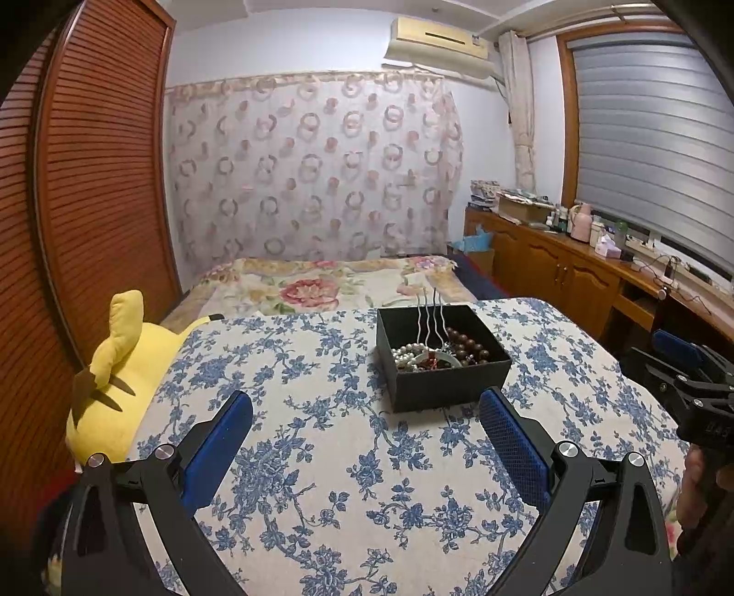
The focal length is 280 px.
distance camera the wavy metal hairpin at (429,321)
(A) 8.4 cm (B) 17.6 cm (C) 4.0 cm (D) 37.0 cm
D

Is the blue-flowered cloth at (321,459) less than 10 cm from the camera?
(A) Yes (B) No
B

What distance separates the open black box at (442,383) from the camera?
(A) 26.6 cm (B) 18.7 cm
A

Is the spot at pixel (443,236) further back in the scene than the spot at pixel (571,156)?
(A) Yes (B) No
A

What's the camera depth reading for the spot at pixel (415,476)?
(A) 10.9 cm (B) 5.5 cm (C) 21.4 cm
C

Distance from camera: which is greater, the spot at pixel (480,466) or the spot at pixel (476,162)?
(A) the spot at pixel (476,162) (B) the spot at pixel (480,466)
A

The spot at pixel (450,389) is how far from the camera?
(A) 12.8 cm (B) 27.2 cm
B

